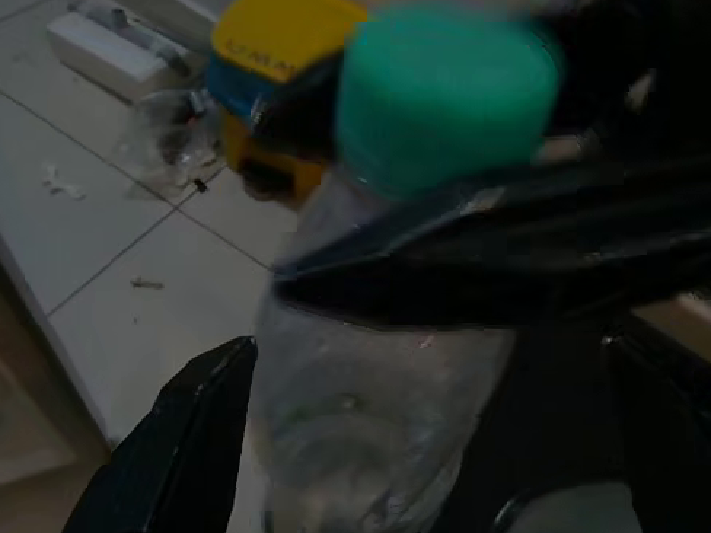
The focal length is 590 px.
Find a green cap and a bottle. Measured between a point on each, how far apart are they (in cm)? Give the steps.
Green cap: at (450, 86), depth ≈ 7.5 cm
Bottle: at (363, 414), depth ≈ 12.9 cm
Difference across the image ≈ 5.4 cm
Depth difference = 12.9 - 7.5 = 5.4 cm
Distance = sqrt(difference across the image^2 + depth difference^2) = sqrt(5.4^2 + 5.4^2) = 7.6 cm
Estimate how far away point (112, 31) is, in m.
1.101
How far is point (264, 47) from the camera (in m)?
0.903
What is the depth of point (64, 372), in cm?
53.9
